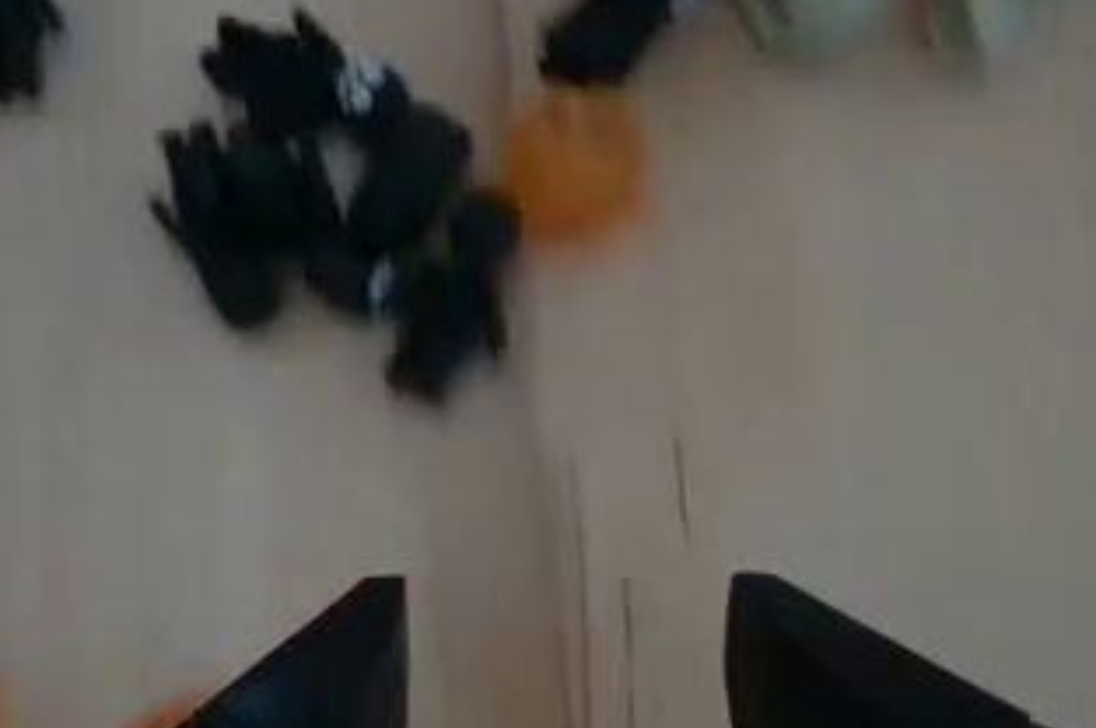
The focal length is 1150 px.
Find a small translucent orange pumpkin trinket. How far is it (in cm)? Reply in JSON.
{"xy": [576, 141], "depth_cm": 18.0}
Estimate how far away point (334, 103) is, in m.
0.187
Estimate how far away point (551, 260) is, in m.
0.189
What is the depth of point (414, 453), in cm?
18.3
